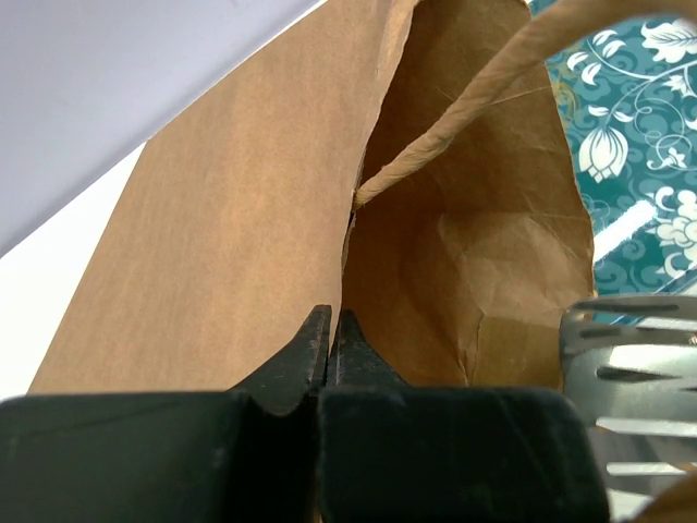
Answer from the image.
Estimate the camera's range to the point at (32, 210). Answer in centimetres. 48.9
I need to know if the point at (26, 78) is closer than 100 centimetres to the camera. Answer yes or no. yes
Give me the range from the camera to the point at (590, 175). Answer in centimetres. 33.2
